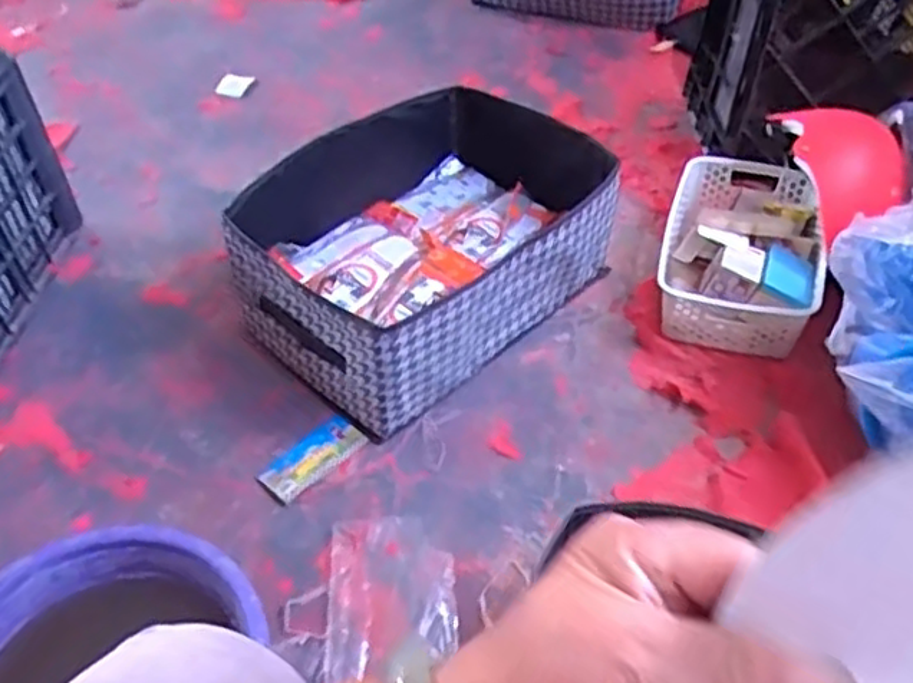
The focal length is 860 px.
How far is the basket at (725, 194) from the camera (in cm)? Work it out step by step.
Edge pixels: (740, 159), (740, 353)
Physical size ≈ 26.2 cm
Apparent size = 353 - 159 = 194 px
Depth = focal length · physical size / apparent size = 860 · 26.2 / 194 = 116.1 cm
